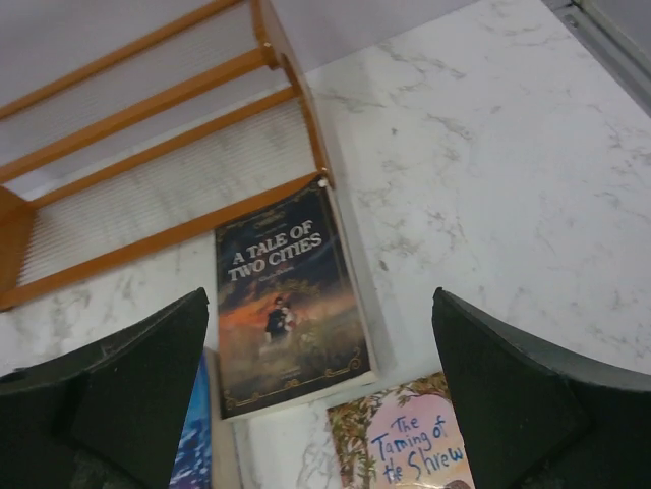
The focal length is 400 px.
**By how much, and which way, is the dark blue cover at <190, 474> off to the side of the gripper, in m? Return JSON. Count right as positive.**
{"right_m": -0.105}

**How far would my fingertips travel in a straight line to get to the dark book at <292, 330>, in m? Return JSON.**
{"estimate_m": 0.215}

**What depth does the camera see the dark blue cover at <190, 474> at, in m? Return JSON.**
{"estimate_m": 0.316}

